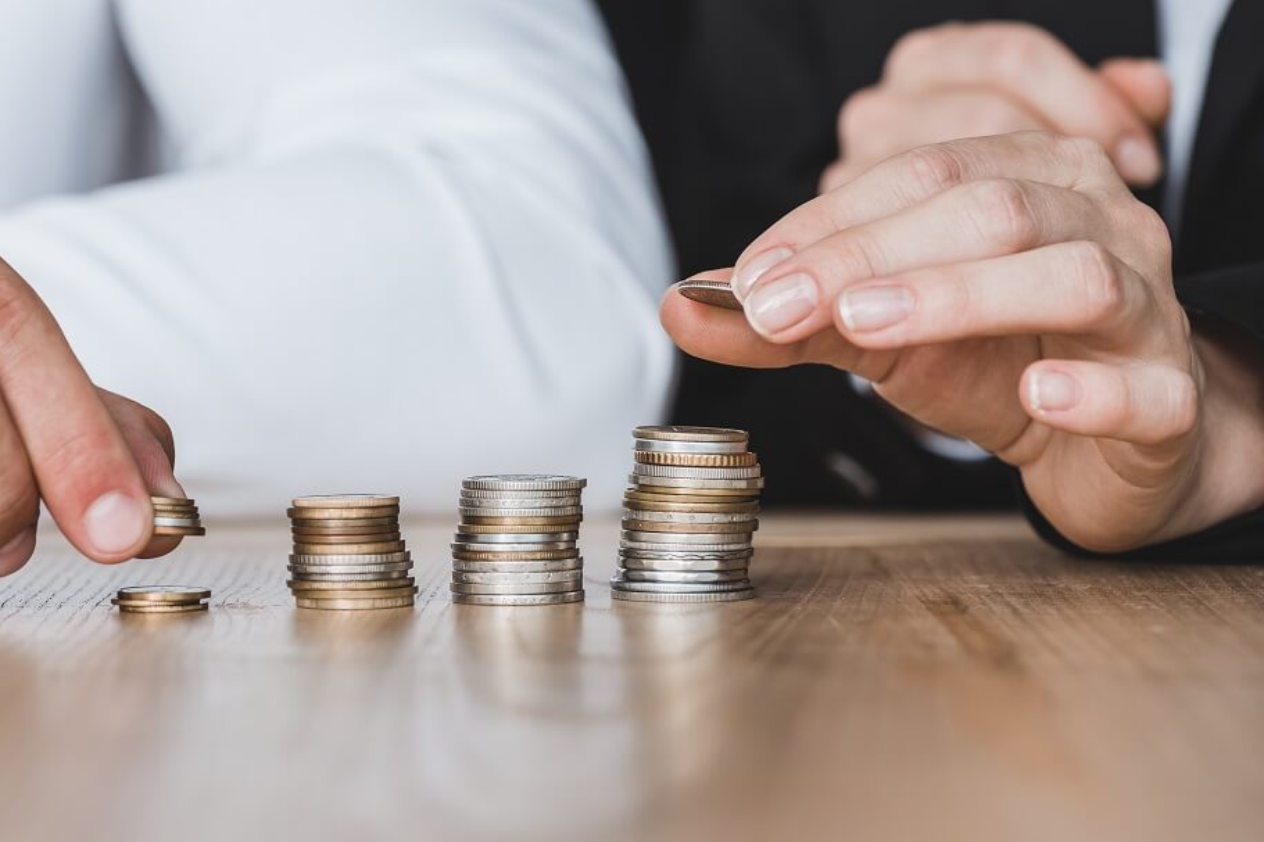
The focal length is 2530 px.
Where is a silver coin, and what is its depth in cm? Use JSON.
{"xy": [683, 597], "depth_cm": 45.1}
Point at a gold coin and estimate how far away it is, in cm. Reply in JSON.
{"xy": [691, 526], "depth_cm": 45.7}
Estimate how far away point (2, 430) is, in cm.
42.6
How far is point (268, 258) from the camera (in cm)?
63.3
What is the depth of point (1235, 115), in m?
0.672
